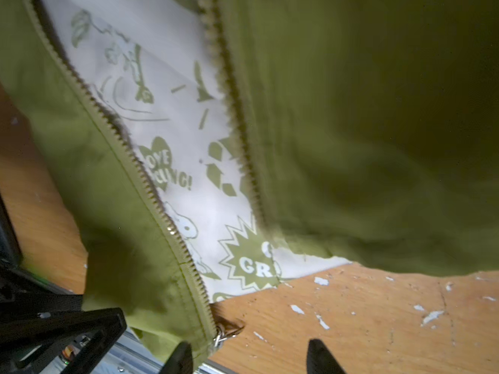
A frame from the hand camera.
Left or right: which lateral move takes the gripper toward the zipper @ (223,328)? Left
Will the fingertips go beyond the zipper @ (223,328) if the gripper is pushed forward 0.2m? Yes
